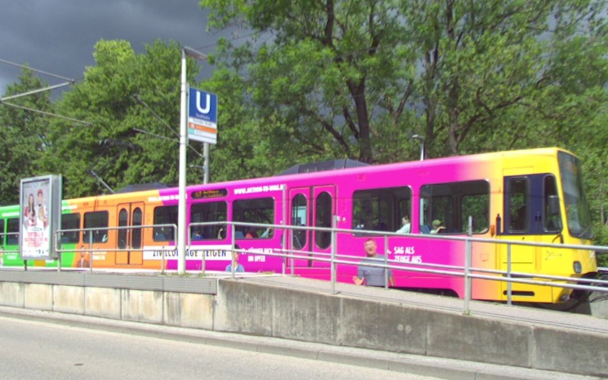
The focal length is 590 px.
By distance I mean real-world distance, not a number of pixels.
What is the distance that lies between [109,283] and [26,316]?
2273mm

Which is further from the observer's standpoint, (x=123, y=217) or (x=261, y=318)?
(x=123, y=217)

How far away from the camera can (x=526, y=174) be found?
12.6 m

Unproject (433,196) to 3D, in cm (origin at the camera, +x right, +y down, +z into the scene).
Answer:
(333, 20, 1607)

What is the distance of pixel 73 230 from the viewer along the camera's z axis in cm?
1202

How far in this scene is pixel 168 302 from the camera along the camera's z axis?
32.7ft

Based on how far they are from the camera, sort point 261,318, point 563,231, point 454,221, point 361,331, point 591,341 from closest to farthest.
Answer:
point 591,341, point 361,331, point 261,318, point 563,231, point 454,221

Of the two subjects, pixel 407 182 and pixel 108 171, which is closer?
pixel 407 182

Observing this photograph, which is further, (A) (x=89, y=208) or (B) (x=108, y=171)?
(B) (x=108, y=171)

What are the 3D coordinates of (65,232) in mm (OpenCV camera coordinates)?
(-5071, 856, 12027)

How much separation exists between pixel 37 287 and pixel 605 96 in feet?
56.6

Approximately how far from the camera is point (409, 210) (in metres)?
13.5

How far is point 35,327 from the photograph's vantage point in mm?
10602

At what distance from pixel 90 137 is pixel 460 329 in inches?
997

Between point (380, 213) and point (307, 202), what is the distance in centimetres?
252

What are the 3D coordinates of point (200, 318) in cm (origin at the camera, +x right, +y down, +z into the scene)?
(-171, 206, 954)

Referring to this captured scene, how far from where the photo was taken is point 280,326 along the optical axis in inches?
341

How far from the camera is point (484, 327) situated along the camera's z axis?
7.07 metres

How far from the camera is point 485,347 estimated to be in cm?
707

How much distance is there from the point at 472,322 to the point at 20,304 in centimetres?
1021

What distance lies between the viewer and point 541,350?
671cm

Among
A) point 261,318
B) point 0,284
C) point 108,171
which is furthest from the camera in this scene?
point 108,171

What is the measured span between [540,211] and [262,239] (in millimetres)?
6852
